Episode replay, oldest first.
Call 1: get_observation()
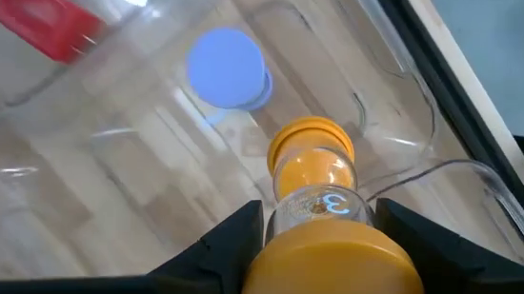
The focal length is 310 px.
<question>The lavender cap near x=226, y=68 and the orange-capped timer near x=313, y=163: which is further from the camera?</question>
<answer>The lavender cap</answer>
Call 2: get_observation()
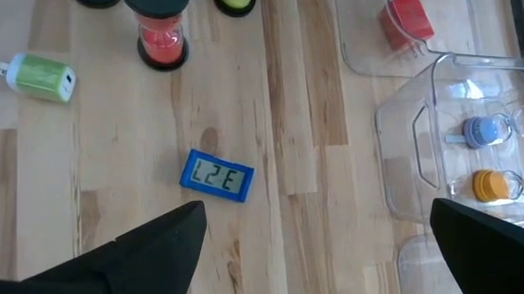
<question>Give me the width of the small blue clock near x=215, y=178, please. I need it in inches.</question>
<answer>1.3 inches</answer>
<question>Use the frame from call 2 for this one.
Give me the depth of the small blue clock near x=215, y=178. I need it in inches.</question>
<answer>11.5 inches</answer>
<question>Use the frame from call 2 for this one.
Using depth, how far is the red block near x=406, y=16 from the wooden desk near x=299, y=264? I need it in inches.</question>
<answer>12.3 inches</answer>
